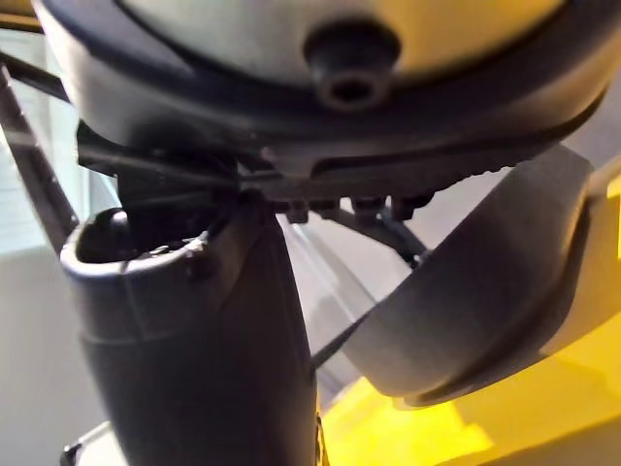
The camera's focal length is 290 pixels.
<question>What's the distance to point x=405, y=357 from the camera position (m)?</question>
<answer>Point x=405, y=357 has a depth from the camera of 0.148 m.</answer>
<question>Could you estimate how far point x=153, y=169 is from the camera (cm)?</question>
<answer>In camera coordinates, point x=153, y=169 has a depth of 6.3 cm.</answer>
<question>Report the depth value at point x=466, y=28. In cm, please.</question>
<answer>Point x=466, y=28 appears at a camera distance of 4.6 cm.</answer>
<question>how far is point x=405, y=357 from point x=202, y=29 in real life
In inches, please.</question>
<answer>The actual distance between point x=202, y=29 and point x=405, y=357 is close to 6.0 in.</answer>
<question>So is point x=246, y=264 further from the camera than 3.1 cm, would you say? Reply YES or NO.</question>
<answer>YES</answer>
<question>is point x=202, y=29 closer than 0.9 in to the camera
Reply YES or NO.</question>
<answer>NO</answer>
